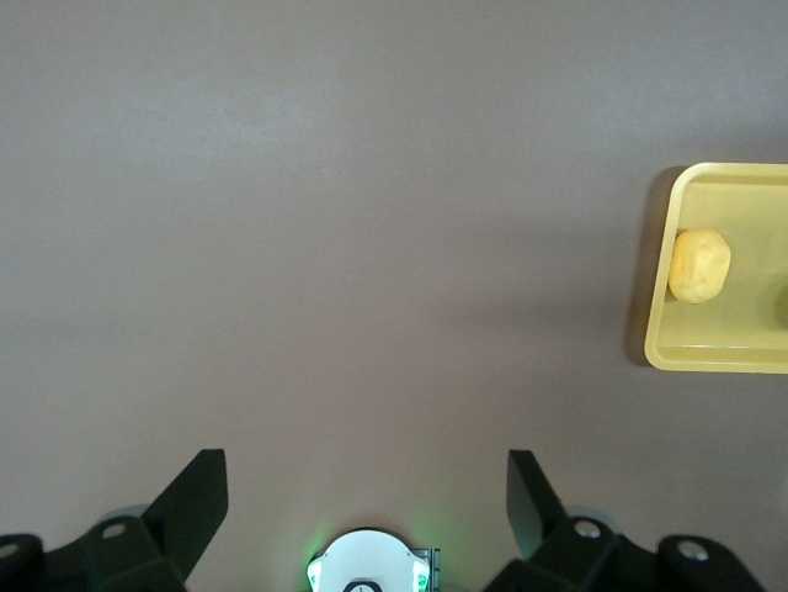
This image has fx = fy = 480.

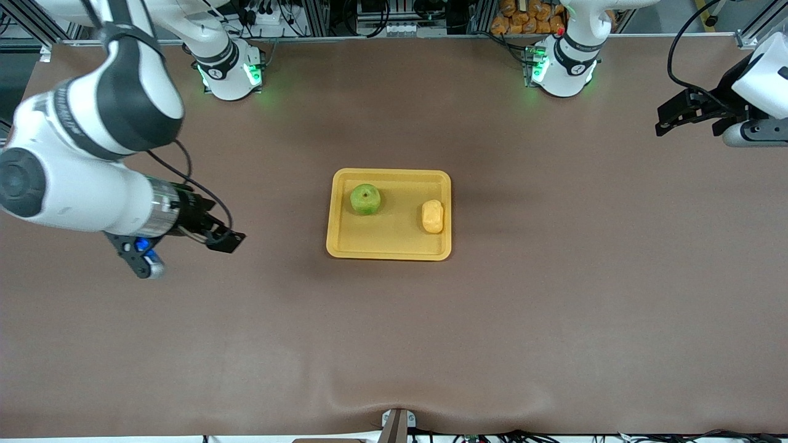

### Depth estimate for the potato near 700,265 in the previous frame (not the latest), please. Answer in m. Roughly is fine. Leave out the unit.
0.57

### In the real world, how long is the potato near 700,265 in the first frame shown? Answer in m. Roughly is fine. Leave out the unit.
0.09

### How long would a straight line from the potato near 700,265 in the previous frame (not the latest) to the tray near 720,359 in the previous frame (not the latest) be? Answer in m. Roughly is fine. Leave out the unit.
0.15

